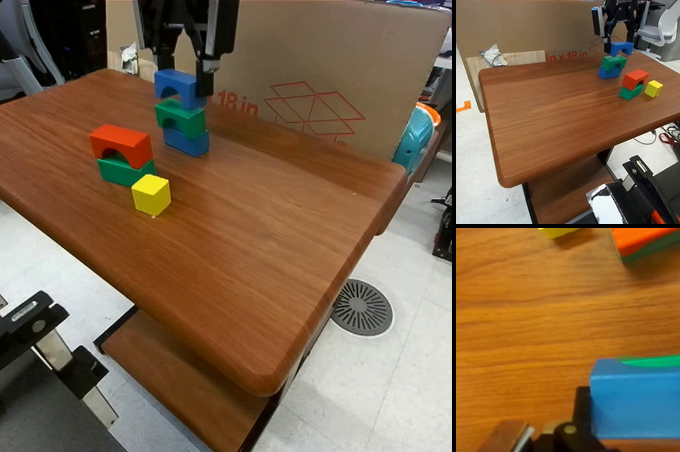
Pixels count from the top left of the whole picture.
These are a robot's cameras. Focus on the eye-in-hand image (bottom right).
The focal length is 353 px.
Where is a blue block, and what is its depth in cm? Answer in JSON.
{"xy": [665, 406], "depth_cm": 15.0}
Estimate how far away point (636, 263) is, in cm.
23.9
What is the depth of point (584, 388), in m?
0.156
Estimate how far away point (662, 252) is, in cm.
23.5
